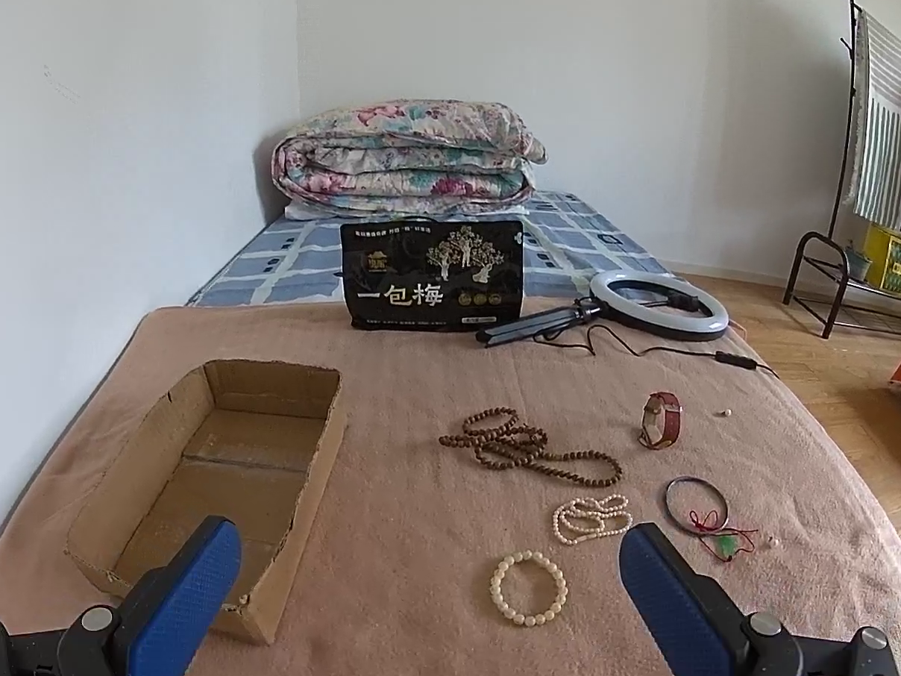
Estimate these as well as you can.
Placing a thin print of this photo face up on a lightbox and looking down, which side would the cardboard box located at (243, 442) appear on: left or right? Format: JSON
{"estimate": "left"}

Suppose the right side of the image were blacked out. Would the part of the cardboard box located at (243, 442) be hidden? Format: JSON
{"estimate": "no"}

